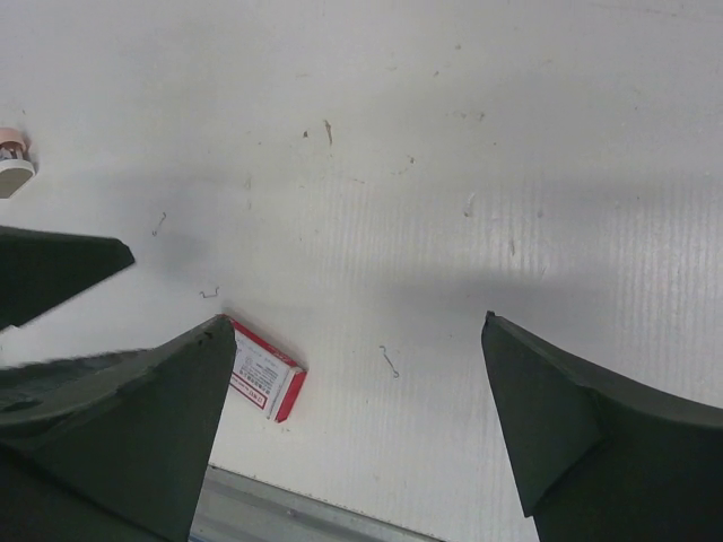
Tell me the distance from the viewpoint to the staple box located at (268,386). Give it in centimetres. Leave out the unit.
27.6
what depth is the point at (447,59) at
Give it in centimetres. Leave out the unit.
23.3
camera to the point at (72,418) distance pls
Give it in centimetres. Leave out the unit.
6.7
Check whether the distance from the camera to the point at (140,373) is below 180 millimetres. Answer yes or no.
Yes
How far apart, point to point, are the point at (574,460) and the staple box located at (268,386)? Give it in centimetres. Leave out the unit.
21.7
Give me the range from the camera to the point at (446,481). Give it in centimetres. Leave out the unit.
24.4
